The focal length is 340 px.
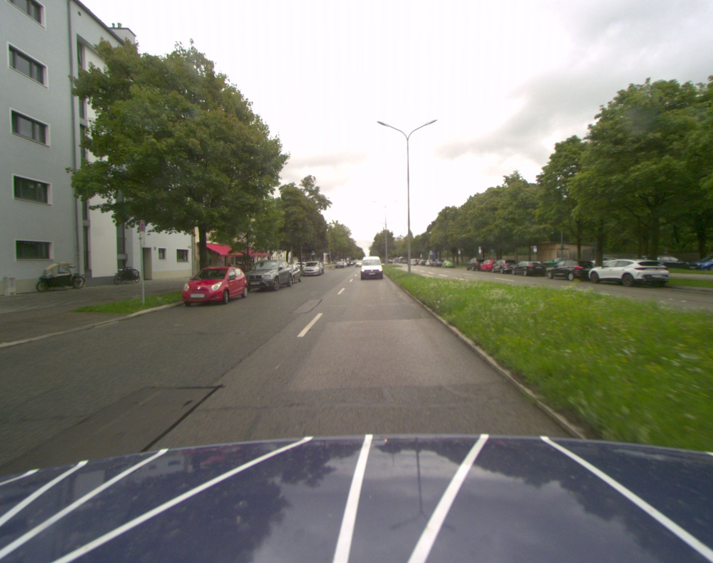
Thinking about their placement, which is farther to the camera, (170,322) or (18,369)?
(170,322)

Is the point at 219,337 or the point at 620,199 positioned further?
the point at 620,199

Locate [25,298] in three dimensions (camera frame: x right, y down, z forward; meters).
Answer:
(-13.82, 0.69, 14.99)

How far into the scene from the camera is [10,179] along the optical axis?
15318 mm

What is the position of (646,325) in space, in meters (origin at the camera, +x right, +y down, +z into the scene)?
(5.57, 0.83, 6.37)

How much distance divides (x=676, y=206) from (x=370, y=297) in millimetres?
17011

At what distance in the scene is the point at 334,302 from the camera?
13.5 meters

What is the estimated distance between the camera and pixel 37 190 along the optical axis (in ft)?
55.1

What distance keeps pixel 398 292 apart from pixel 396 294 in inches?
36.6

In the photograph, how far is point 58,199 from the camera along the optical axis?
17.7 metres

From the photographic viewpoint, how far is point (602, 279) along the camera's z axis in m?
19.7

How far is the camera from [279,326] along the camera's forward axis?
9179 millimetres

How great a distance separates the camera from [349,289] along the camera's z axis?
62.9 ft

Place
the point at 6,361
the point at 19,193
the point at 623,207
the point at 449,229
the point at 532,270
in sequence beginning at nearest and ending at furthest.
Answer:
the point at 6,361
the point at 19,193
the point at 623,207
the point at 532,270
the point at 449,229

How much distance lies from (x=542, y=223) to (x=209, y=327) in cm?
2834

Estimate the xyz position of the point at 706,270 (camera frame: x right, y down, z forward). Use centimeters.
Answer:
(2755, -84, 2575)

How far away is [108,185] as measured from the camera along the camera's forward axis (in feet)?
46.9

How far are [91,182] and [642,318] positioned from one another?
60.8 ft

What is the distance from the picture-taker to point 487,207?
43.1 meters

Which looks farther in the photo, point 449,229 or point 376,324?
point 449,229

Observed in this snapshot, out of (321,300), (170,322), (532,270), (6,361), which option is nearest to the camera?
(6,361)

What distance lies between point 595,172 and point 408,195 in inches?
435

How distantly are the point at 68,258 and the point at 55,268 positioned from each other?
162cm
